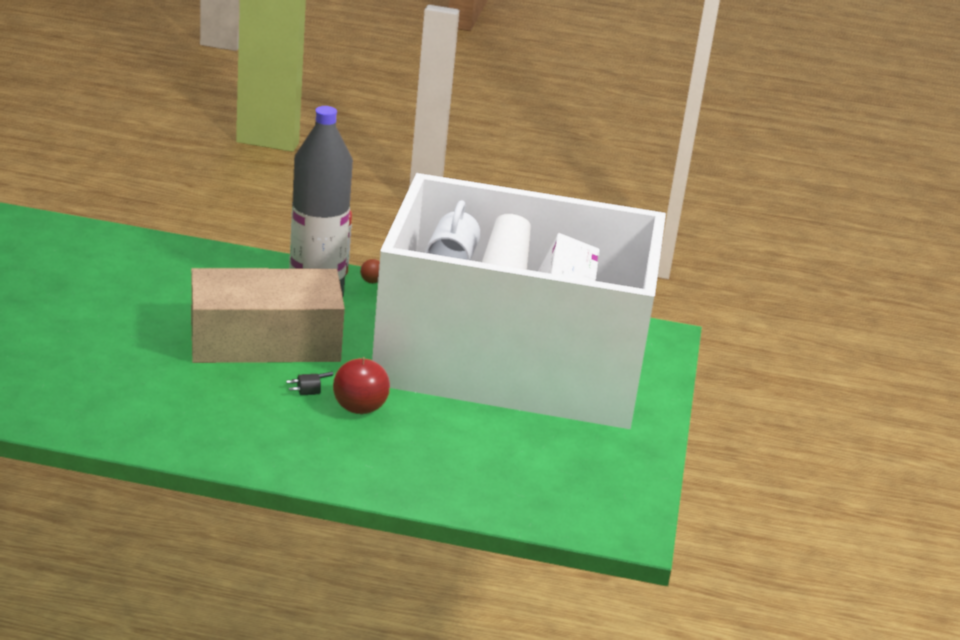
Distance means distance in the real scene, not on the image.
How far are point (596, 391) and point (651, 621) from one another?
76.5 centimetres

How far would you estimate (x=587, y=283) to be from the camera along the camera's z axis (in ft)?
7.201

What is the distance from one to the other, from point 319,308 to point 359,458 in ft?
0.859

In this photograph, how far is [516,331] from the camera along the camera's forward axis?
2.245 m

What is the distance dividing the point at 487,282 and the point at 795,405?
5.002ft

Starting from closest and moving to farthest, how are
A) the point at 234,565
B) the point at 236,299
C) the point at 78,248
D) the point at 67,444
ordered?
1. the point at 67,444
2. the point at 236,299
3. the point at 78,248
4. the point at 234,565

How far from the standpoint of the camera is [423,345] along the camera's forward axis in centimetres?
228.0

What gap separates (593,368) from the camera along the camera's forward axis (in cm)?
225.5

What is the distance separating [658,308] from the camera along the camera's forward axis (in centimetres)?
386.8

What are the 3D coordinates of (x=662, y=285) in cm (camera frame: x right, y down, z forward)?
(45.1, -8.5, 396.9)

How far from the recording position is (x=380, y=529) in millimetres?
2083

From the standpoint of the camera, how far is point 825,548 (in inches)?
122.74

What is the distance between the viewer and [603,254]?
8.009 feet

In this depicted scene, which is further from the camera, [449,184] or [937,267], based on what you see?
[937,267]

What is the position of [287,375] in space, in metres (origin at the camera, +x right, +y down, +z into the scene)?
(-0.278, 0.080, 2.326)

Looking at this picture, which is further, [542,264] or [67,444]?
[542,264]

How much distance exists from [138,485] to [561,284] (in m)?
1.218

